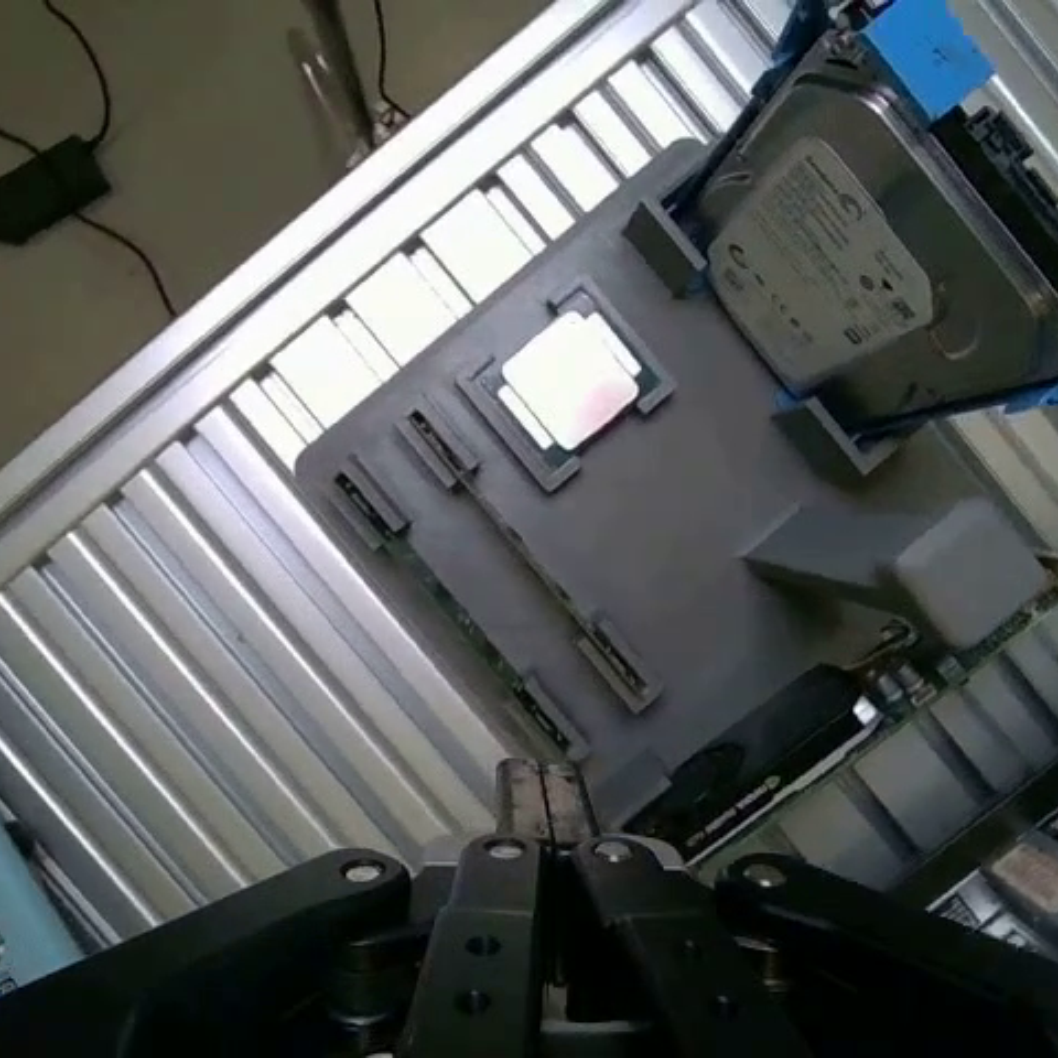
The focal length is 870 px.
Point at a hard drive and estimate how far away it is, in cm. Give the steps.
Location: (898, 263)
Edges: (774, 92), (1002, 392)
Size in the image = sqrt((1002 - 774)**2 + (392 - 92)**2) = 377 px
Real size ~ 10.0 cm
Depth = focal length * real size / size in the image = 870 * 10.0 / 377 = 23.1 cm
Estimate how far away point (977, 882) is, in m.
0.336
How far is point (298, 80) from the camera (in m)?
1.192
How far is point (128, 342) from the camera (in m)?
1.208
